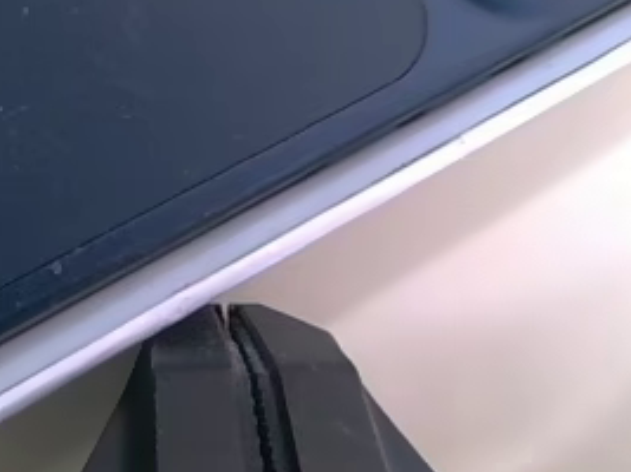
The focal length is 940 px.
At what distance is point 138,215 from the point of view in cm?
8.5

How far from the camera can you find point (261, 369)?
79 millimetres

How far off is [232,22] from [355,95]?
0.57 inches

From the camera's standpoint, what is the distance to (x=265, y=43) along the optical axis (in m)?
0.094

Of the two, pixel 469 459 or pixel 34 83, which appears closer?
pixel 34 83

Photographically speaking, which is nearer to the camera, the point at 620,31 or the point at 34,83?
the point at 34,83

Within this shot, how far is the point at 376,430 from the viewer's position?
7.3 cm

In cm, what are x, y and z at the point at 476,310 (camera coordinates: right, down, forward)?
(2.0, 1.0, 12.8)

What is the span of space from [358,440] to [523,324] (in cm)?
6.3

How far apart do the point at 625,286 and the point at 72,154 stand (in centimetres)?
8.5

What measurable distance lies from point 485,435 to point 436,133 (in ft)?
0.138

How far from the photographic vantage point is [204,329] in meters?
0.083

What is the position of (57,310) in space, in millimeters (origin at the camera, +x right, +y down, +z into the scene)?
(-23, 7, 81)

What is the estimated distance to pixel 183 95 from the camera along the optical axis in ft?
0.292

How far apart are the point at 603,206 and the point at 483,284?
0.076 feet

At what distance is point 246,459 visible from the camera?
0.229ft

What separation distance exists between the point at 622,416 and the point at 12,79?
0.091 m

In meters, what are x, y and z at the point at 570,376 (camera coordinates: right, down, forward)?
(0.033, 0.019, 0.130)

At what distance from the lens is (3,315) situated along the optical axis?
0.254ft

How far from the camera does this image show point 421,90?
10.0 centimetres
